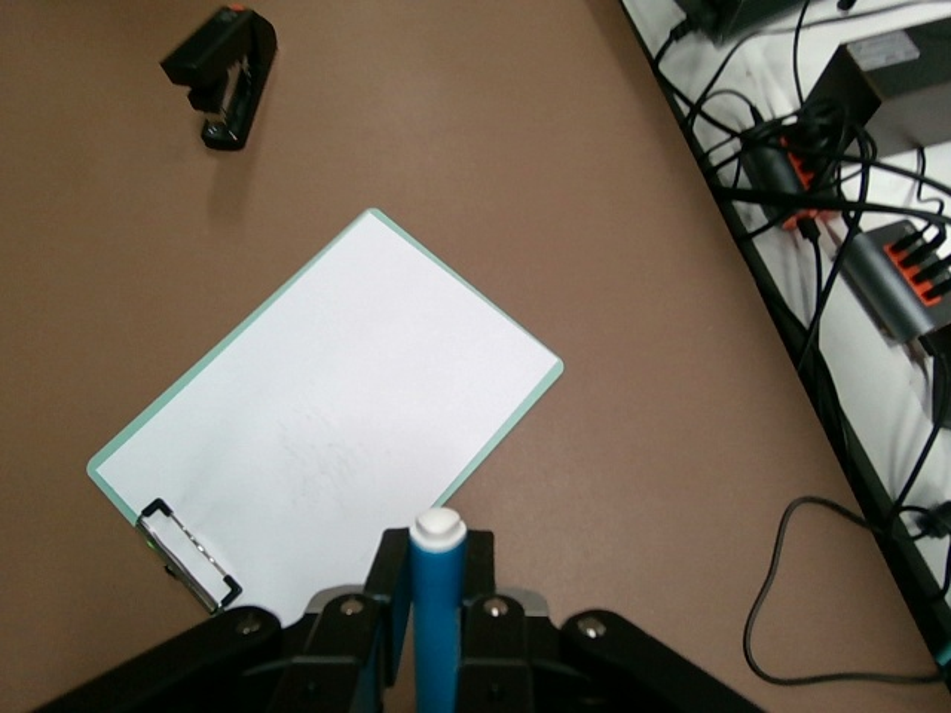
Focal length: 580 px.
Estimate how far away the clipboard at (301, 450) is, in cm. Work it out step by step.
Actual size ≈ 30.7 cm
Edge pixels: (171, 568), (478, 291)
Apparent size = √((478 - 171)² + (568 - 291)²) = 413 px
Distance = focal length · actual size / apparent size = 580 · 30.7 / 413 = 43.1 cm
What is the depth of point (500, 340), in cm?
46.3
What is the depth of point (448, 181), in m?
0.515
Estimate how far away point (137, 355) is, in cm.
46.3
